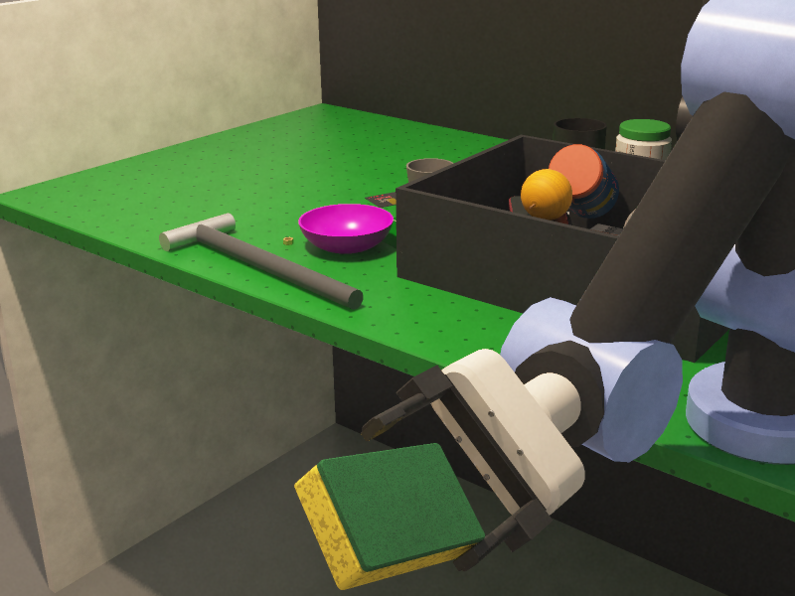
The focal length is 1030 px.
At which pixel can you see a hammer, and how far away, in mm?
(258,258), 1332 mm

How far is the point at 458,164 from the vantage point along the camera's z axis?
53.51 inches

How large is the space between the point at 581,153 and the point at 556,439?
0.63 meters

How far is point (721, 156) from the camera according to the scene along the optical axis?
2.609 feet

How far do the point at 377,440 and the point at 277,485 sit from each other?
0.28m

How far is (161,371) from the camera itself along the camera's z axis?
79.40 inches

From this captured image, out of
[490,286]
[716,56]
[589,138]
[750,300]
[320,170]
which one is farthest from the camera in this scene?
[320,170]

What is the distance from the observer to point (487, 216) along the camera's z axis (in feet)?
3.94

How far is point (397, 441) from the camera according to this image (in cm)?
238.0

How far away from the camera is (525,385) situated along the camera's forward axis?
808 millimetres

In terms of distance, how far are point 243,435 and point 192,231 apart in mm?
922

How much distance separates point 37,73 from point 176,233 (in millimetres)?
454

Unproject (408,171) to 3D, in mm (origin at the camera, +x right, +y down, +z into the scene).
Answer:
(16, -181, 1469)

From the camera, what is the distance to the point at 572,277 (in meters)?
1.16

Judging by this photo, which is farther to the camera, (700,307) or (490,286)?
(490,286)

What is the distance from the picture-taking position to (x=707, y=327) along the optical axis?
1.10 metres

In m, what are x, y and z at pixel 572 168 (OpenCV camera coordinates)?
(0.224, -0.165, 1.309)

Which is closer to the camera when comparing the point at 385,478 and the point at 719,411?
the point at 385,478

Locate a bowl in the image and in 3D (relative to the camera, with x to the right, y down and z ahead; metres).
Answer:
[346,224], at (-0.073, -0.104, 1.459)
